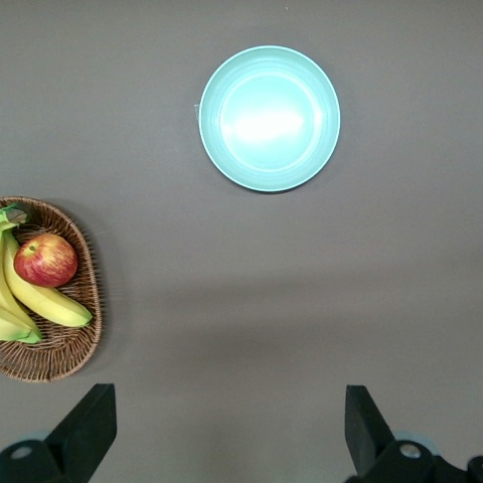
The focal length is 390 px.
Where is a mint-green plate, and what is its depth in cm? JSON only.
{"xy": [268, 113], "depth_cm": 55.6}
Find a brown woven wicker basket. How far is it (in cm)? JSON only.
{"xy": [66, 347], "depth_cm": 59.2}
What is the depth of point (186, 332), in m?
0.60
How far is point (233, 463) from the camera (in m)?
0.63
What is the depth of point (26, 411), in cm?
61.9
